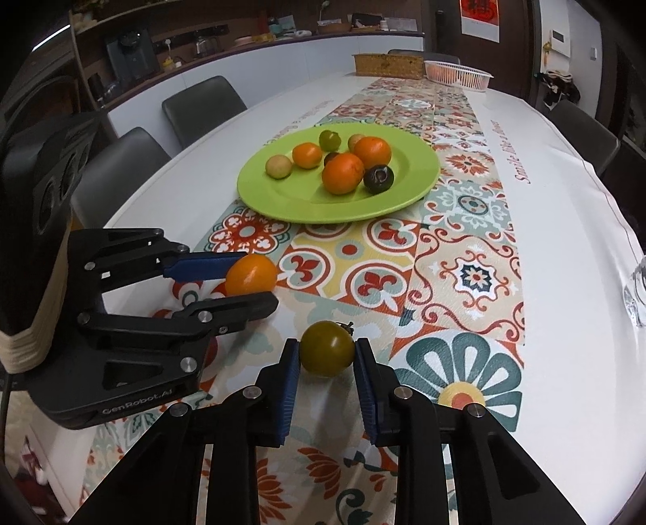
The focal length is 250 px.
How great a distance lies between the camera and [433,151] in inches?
9.13

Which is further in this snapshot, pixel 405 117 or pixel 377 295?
pixel 405 117

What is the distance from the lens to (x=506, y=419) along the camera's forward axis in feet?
0.33

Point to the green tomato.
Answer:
[327, 347]

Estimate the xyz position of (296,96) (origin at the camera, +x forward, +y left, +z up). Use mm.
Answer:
(563, 85, 511)

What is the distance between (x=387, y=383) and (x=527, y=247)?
0.625 feet

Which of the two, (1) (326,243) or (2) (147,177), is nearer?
(1) (326,243)

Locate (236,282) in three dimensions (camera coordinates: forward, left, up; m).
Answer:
(0.139, 0.053, -0.003)

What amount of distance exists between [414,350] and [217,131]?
23.48 inches

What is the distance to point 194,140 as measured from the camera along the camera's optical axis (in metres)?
0.79

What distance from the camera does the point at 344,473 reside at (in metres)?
0.10

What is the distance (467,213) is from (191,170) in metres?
0.41

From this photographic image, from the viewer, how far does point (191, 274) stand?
0.14 metres

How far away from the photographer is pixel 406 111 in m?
0.39

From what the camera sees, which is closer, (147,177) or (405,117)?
(405,117)

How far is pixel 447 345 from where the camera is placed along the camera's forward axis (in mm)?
135

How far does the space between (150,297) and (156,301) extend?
11mm

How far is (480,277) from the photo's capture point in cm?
15.8
